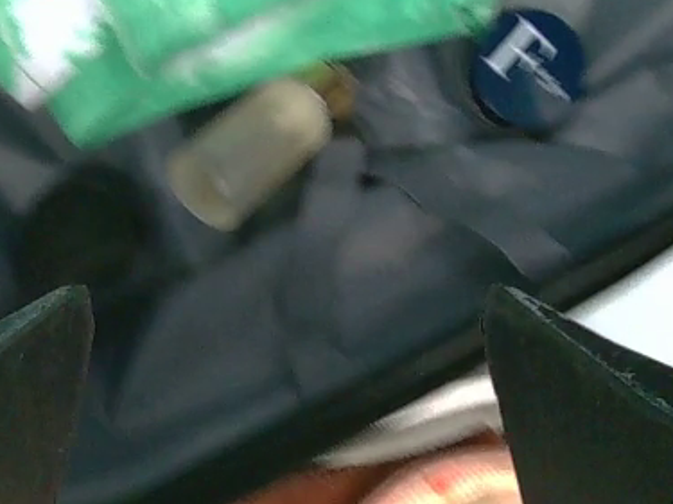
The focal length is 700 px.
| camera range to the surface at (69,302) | 132 mm |
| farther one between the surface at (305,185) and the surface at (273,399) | The surface at (305,185) |
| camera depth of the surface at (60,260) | 283 mm |
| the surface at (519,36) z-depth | 378 mm |
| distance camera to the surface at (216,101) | 321 mm |
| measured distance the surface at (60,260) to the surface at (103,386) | 54 mm |
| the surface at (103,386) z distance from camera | 279 mm |
